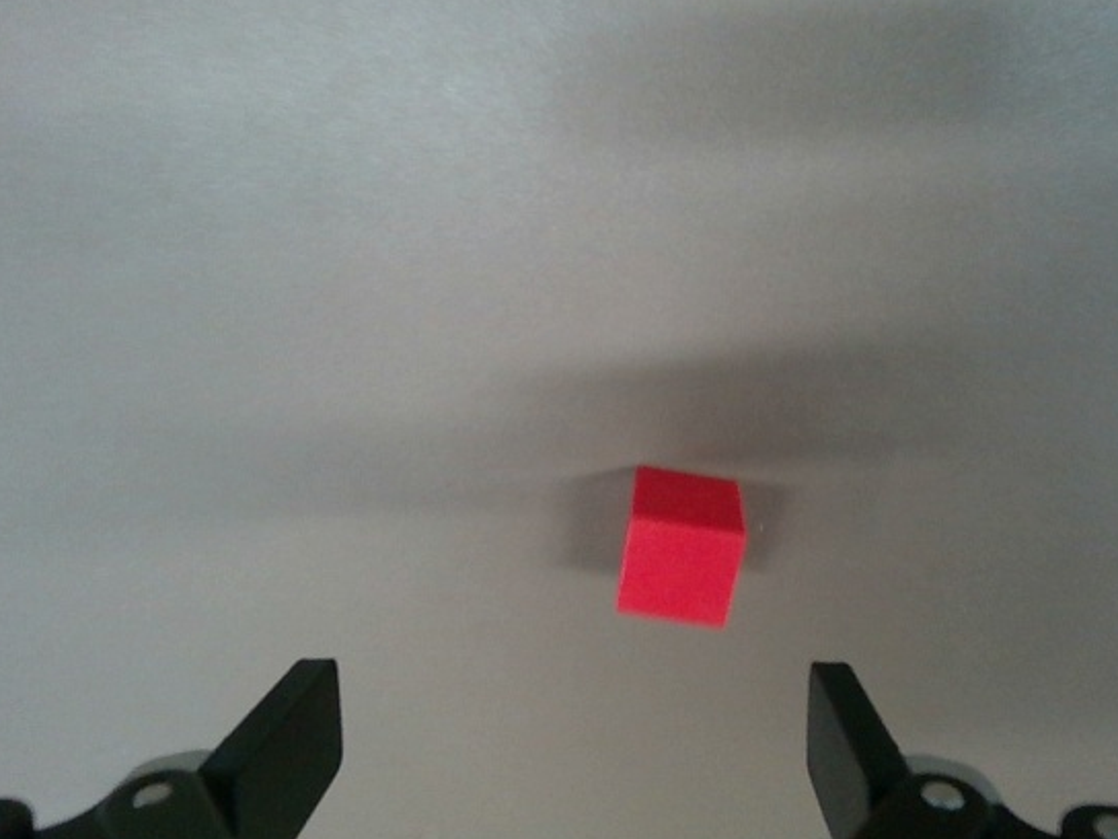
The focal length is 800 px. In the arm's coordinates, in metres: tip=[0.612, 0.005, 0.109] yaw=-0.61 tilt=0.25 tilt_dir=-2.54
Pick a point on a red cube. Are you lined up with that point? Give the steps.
Red cube: at (685, 548)
Where the gripper would land: (622, 493)
Offset right in the picture: about 0.022 m
Offset up in the picture: about 0.000 m
Picture right, in the arm's axes = (cos(yaw), sin(yaw)) = (cos(-0.61), sin(-0.61)) = (0.820, -0.573)
Picture up, in the arm's axes = (-sin(yaw), cos(yaw)) = (0.573, 0.820)
Move = offset right * picture right + offset up * picture up = 0.022 * (0.820, -0.573) + 0.000 * (0.573, 0.820) = (0.018, -0.013) m
New position = tip + move = (0.612, 0.005) + (0.018, -0.013) = (0.630, -0.008) m
Length of the move = sqrt(0.018^2 + (-0.013)^2) = 0.022 m
Lined up (within 0.02 m)? 0.022 >= 0.02, so no
